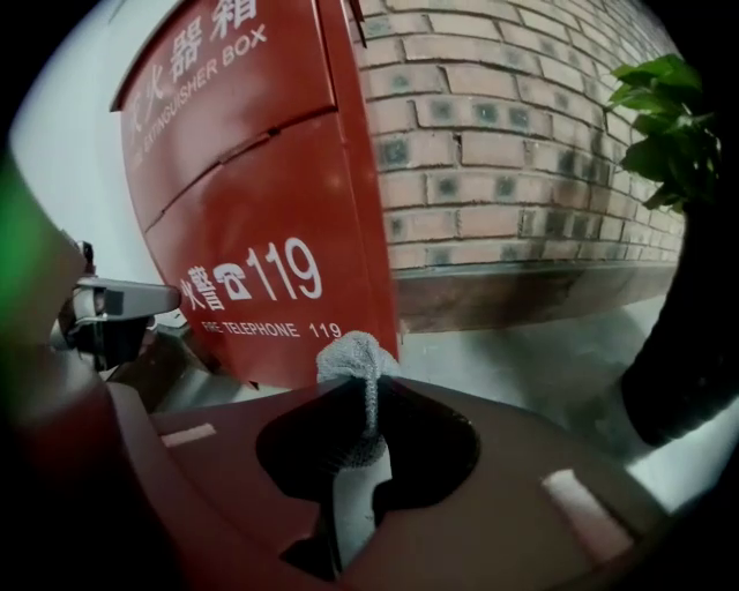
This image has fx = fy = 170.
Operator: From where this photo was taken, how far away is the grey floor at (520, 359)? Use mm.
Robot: 284 millimetres
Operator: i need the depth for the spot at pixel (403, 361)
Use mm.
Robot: 336 millimetres
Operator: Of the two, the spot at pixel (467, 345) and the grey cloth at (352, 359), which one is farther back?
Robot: The spot at pixel (467, 345)
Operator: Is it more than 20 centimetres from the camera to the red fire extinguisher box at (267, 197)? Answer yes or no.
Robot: No
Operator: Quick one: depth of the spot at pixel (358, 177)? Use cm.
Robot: 9.0 centimetres
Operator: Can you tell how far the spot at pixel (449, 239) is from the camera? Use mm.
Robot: 289 millimetres
